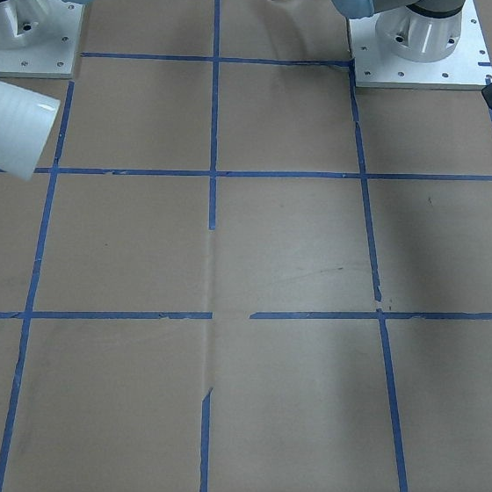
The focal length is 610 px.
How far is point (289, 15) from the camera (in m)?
1.14
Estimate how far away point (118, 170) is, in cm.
96.3
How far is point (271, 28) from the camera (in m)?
1.13
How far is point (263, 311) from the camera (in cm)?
85.8
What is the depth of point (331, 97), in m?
1.06
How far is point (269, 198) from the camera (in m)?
0.95
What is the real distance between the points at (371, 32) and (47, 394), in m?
0.81
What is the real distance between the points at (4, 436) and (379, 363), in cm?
48.9
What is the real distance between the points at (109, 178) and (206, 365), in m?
0.34
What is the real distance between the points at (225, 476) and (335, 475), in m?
0.14
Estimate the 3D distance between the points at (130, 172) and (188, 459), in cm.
43.9
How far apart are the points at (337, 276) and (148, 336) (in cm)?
28.3
